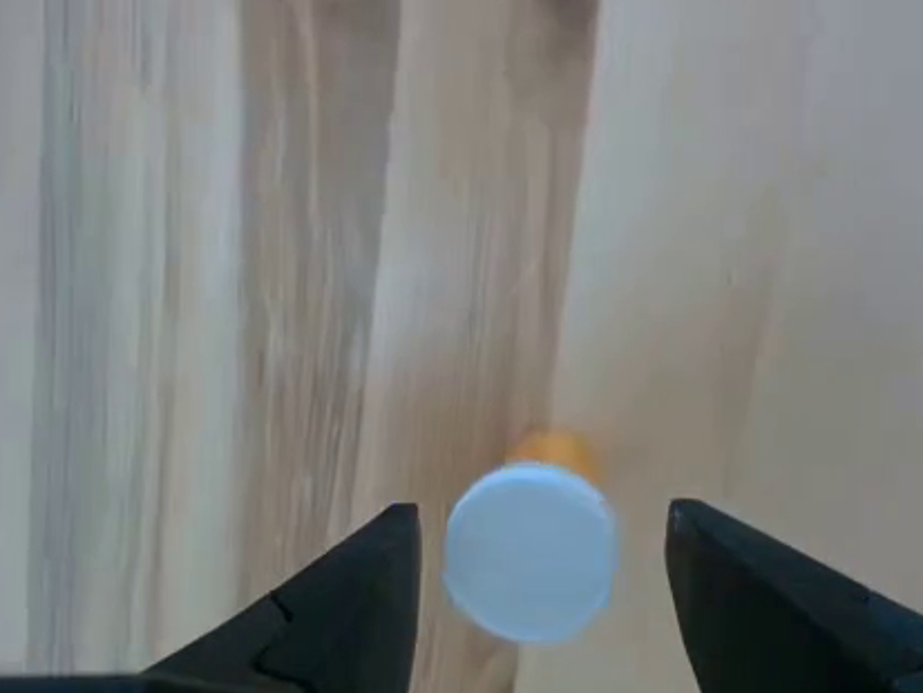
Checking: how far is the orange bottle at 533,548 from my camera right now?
0.109 m
